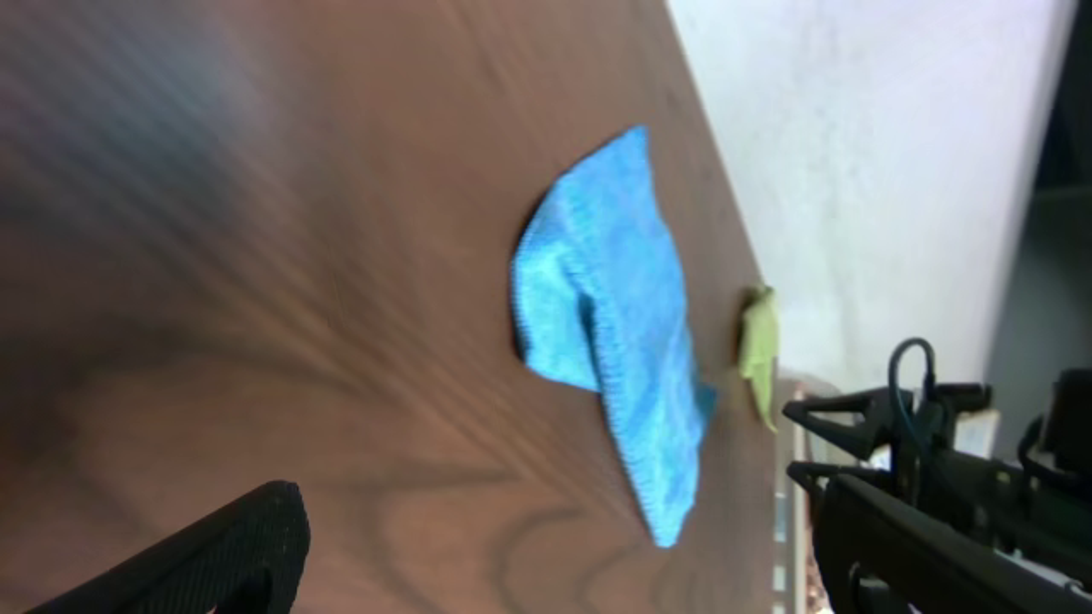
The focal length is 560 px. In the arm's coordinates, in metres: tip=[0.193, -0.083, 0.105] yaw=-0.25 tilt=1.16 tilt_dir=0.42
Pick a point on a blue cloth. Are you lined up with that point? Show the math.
Blue cloth: pixel (598, 272)
Spot straight below the gripper: (175, 456)
Offset right in the image ≈ 0.257 m
Offset up in the image ≈ 0.102 m
Image right, in the arm's axes = (cos(yaw), sin(yaw)) = (cos(-0.25), sin(-0.25)) = (0.969, -0.247)
Image up, in the arm's axes = (-sin(yaw), cos(yaw)) = (0.247, 0.969)
Move = offset right × image right + offset up × image up = 0.257 × (0.969, -0.247) + 0.102 × (0.247, 0.969) = (0.274, 0.035) m
Goal = tip + move = (0.193, -0.083) + (0.274, 0.035) = (0.467, -0.048) m
Length of the move = √(0.274² + 0.035²) = 0.276 m
Lined up (within 0.02 m)? 0.276 ≥ 0.02, so no
